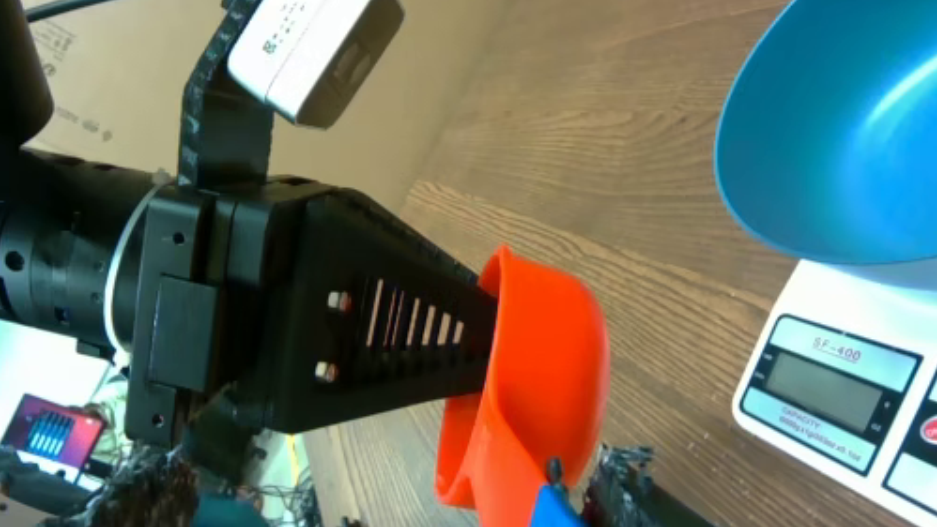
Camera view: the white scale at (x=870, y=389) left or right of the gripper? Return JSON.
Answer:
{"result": "right"}
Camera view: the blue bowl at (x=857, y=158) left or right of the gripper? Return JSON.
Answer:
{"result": "right"}
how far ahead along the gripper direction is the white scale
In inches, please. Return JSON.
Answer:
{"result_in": 5.7}
